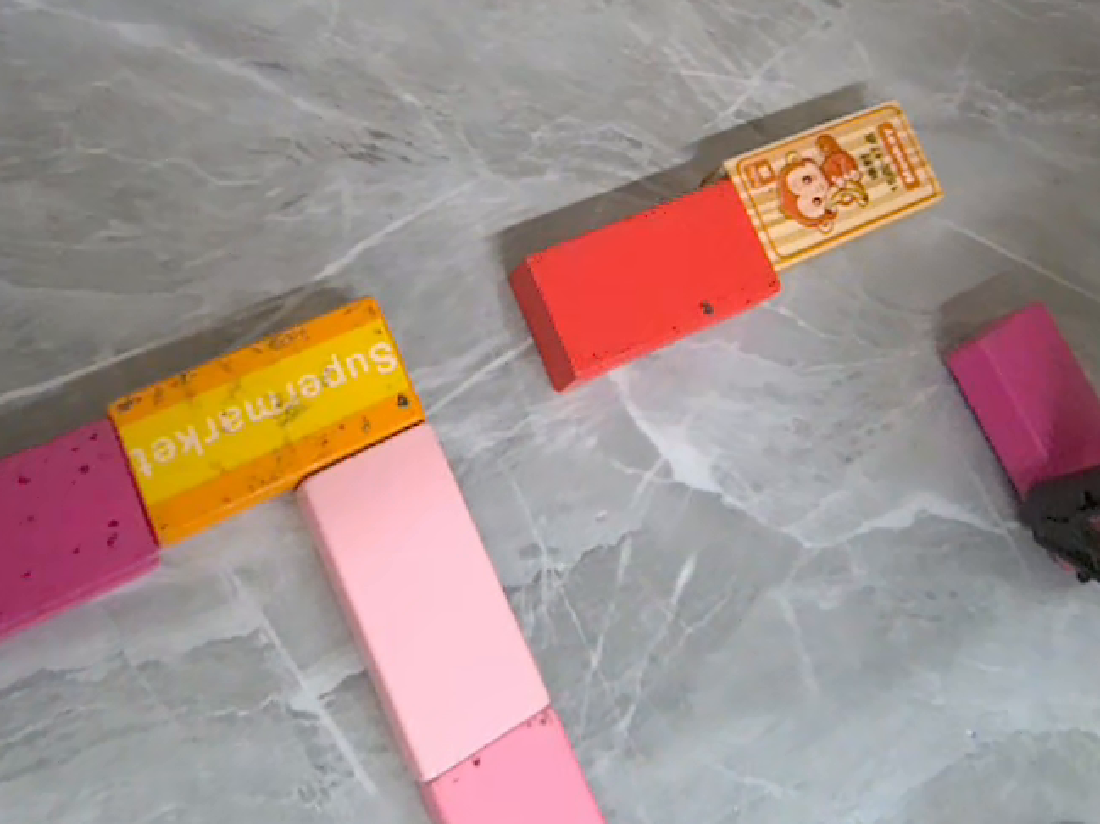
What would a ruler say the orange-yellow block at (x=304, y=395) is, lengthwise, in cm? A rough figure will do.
6 cm.
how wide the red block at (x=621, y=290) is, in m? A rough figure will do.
0.03 m.
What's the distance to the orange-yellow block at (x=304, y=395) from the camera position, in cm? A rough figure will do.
23 cm.
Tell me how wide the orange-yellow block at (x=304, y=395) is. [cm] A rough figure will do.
3 cm.
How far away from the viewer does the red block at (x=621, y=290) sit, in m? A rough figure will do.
0.27 m.
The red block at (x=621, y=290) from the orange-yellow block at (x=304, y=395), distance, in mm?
76 mm.
